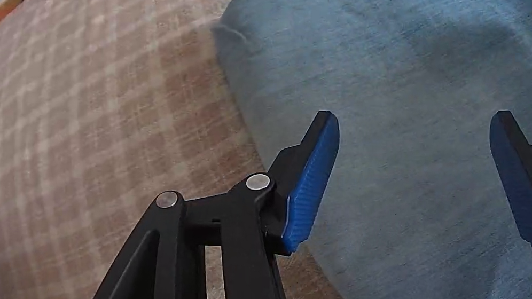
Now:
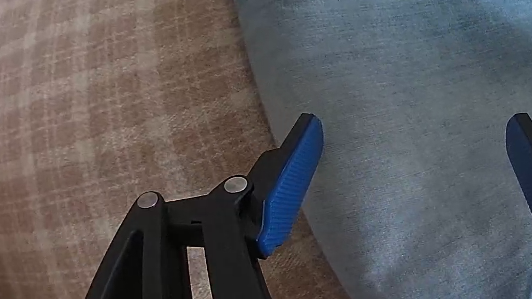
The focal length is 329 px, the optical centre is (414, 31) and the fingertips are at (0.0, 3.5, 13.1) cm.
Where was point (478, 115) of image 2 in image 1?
[426, 112]
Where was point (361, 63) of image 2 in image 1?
[313, 88]
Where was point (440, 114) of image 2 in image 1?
[390, 117]
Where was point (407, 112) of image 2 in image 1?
[357, 121]
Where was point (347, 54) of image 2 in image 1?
[301, 83]
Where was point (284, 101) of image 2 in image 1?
[262, 132]
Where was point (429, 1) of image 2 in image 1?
[371, 22]
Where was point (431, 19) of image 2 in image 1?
[374, 37]
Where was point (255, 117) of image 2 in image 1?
[251, 149]
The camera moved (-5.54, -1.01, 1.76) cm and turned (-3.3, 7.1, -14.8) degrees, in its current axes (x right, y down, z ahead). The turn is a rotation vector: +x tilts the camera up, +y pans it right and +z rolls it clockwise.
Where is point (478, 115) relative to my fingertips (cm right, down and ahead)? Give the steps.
Same point in image 1: (426, 112)
Lens distortion: small
With the camera's turn undone = (426, 112) rotated by (3.3, -7.1, 14.8) degrees = (367, 88)
Shift in x = 367 - 478 = -111 px
Pixels from centre = 367 - 414 = -47 px
Depth = (focal length * move right - pixels from centre * move ahead) / shift = (329 * (-5.54) - (-47) * 1.76) / (-111) = (-1822.66 - (-82.72)) / (-111) = -1739.94 / (-111) = 15.7 cm
Right of the camera ~ 3.2 cm
Down from the camera ~ 4.2 cm
From the fingertips = (right, down, depth) - fingertips = (3.2, 4.2, 15.7) - (0.0, 3.5, 13.1) = (3.2, 0.7, 2.6) cm
Is that point where the fingertips would close? no
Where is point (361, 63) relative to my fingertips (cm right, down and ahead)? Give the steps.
Same point in image 1: (313, 88)
Lens distortion: small
With the camera's turn undone = (313, 88) rotated by (3.3, -7.1, 14.8) degrees = (258, 37)
Shift in x = 258 - 361 = -103 px
Pixels from centre = 258 - 414 = -156 px
Depth = (focal length * move right - pixels from centre * move ahead) / shift = (329 * (-5.54) - (-156) * 1.76) / (-103) = (-1822.66 - (-274.56)) / (-103) = -1548.1 / (-103) = 15.0 cm
Right of the camera = (x - centre x) * depth / focal length = (361 - 414) * 15.0 / 329 = -2.4 cm
Down from the camera = (y - centre y) * depth / focal length = (63 - 31) * 15.0 / 329 = 1.5 cm
From the fingertips = (right, down, depth) - fingertips = (-2.4, 1.5, 15.0) - (0.0, 3.5, 13.1) = (-2.4, -2.0, 1.9) cm
Is that point where the fingertips would close? no
